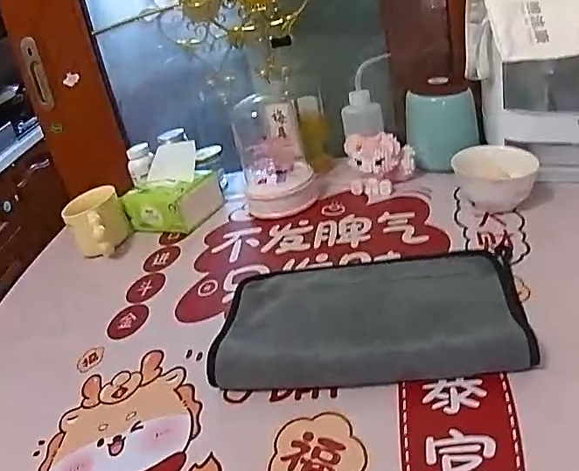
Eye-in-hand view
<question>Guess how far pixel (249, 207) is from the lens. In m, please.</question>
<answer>0.801m</answer>
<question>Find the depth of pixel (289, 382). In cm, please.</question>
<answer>46.7cm</answer>
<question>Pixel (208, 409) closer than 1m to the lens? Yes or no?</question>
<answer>Yes</answer>
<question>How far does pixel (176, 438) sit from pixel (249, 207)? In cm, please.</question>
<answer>41.2cm</answer>
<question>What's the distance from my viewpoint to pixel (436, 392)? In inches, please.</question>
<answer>17.0in</answer>
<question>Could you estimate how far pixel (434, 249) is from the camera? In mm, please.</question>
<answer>625mm</answer>
